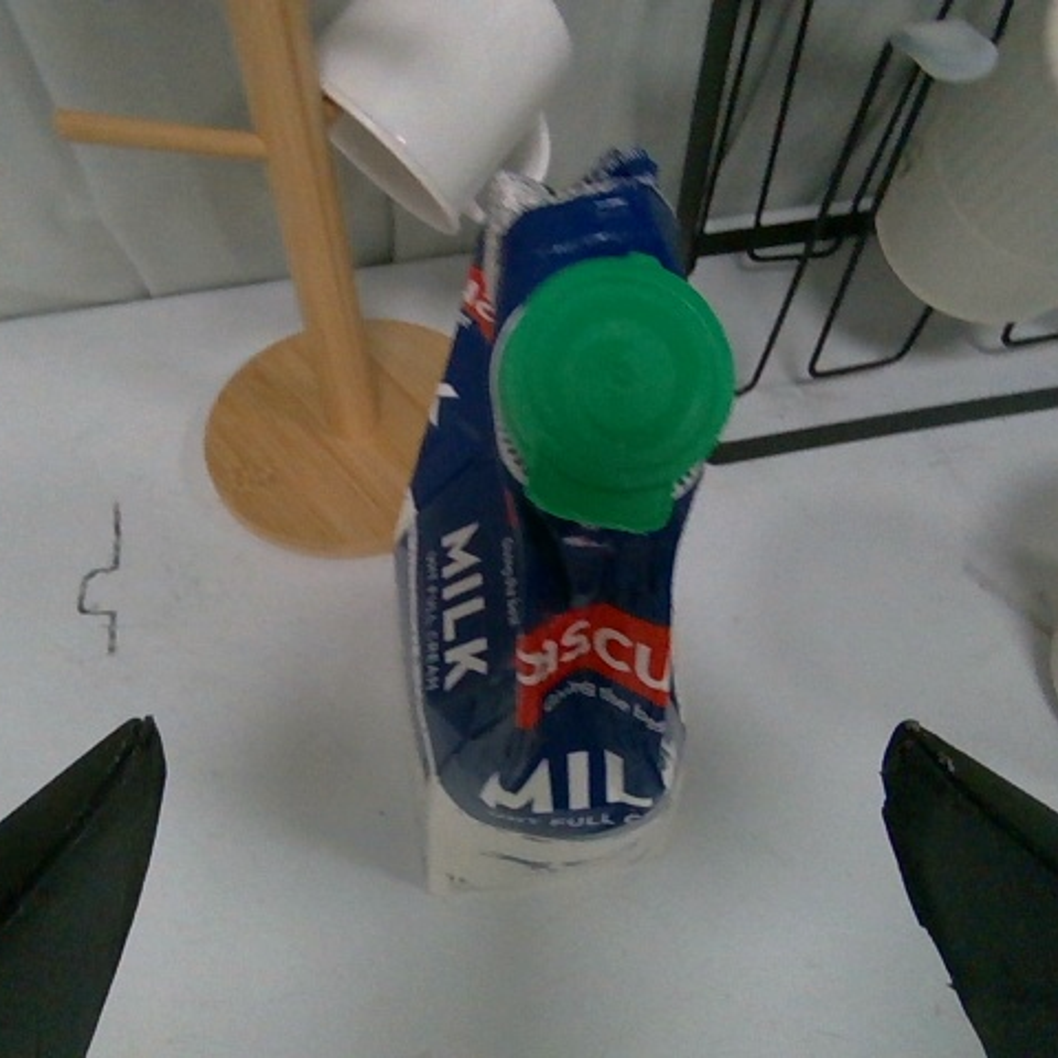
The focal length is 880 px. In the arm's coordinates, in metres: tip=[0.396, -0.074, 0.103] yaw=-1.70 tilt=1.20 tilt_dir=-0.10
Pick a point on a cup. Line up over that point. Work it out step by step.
Cup: pixel (441, 87)
Going straight down, the gripper lands at: (492, 1031)
Offset right in the image ≈ -0.006 m
Offset up in the image ≈ 0.215 m
Image right, in the arm's axes = (cos(yaw), sin(yaw)) = (cos(-1.70), sin(-1.70)) = (-0.129, -0.992)
Image up, in the arm's axes = (-sin(yaw), cos(yaw)) = (0.992, -0.129)
Move = offset right × image right + offset up × image up = -0.006 × (-0.129, -0.992) + 0.215 × (0.992, -0.129) = (0.214, -0.022) m
New position = tip + move = (0.396, -0.074) + (0.214, -0.022) = (0.610, -0.096) m
Length of the move = √(0.214² + (-0.022)²) = 0.215 m
Already lined up (within 0.02 m)? 0.215 ≥ 0.02, so no
